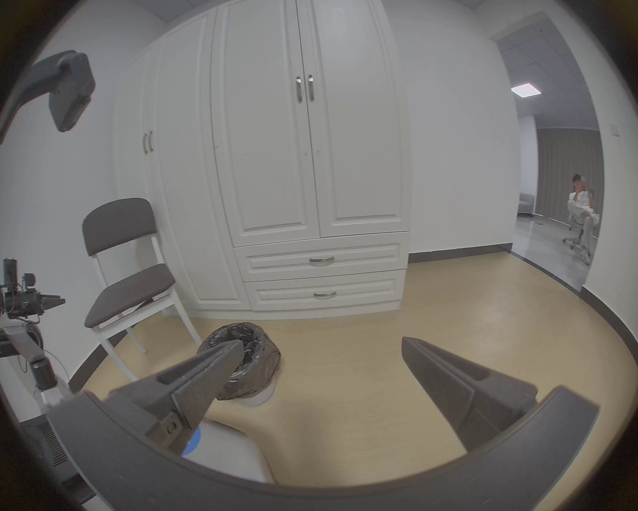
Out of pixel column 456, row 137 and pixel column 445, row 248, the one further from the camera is pixel column 445, row 248.
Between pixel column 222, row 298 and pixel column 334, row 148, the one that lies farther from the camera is pixel column 222, row 298.
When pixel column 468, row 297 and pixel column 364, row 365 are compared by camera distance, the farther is pixel column 468, row 297.
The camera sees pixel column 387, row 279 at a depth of 781 mm.
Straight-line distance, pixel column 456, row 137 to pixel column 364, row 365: 1571 mm.
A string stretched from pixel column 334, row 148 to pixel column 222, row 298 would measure 909 mm.
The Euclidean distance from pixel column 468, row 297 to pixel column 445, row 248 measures 553 mm.
